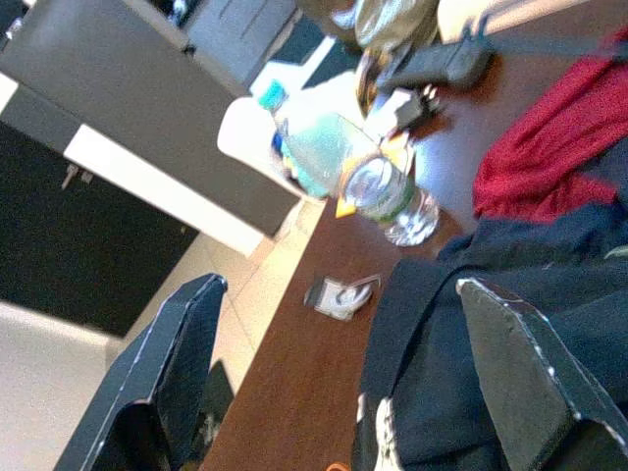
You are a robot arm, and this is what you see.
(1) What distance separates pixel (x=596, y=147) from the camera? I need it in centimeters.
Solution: The depth is 33 centimeters.
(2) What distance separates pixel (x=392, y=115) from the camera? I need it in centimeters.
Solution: The depth is 71 centimeters.
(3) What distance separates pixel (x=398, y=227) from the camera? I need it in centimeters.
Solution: The depth is 48 centimeters.
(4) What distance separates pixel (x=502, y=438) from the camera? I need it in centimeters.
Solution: The depth is 9 centimeters.
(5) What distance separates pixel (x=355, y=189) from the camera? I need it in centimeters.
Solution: The depth is 44 centimeters.
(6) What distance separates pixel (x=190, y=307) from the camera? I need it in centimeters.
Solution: The depth is 9 centimeters.
